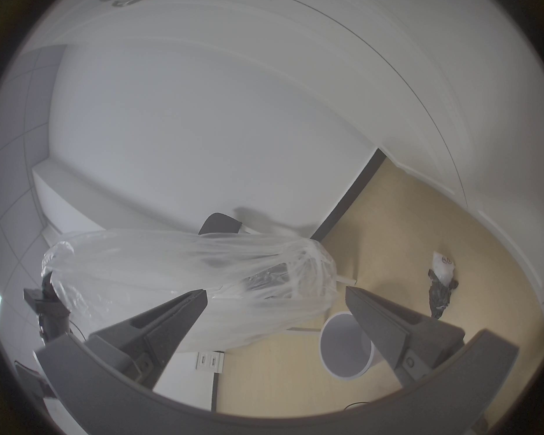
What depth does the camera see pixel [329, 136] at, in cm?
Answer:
~70.4 cm
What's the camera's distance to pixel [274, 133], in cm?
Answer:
~70.2 cm
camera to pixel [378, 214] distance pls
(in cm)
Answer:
~70.0 cm
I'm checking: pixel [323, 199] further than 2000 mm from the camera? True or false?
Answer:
false
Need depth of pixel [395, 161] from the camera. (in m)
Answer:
~0.517 m
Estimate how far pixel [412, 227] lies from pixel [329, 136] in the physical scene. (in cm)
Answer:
~59.7 cm
